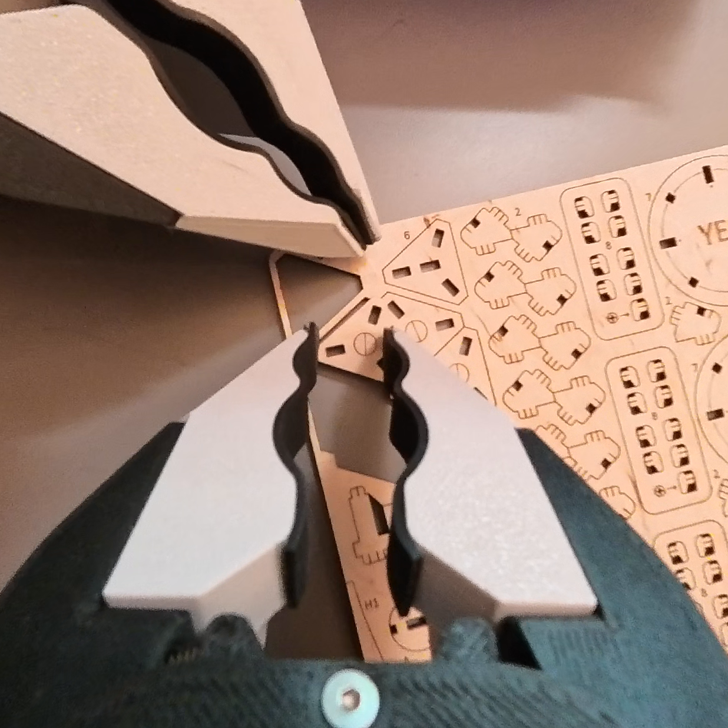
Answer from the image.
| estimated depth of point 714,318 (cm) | 17.0 |
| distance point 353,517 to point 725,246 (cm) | 16.2 |
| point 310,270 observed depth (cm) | 16.2 |
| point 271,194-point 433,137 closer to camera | point 271,194 |
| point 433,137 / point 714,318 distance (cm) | 11.7 |
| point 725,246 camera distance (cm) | 17.2 |
